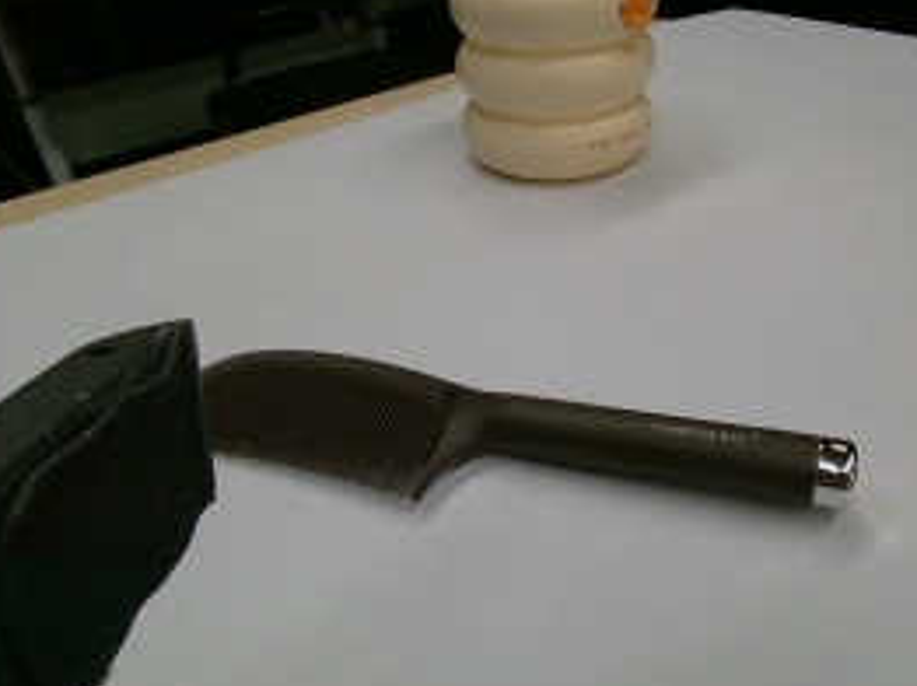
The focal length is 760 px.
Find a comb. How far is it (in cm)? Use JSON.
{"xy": [348, 418], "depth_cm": 24.0}
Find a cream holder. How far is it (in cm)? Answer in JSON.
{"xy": [554, 5], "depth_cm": 33.9}
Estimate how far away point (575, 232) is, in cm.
35.0
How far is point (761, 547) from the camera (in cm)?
20.1
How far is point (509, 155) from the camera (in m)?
0.386
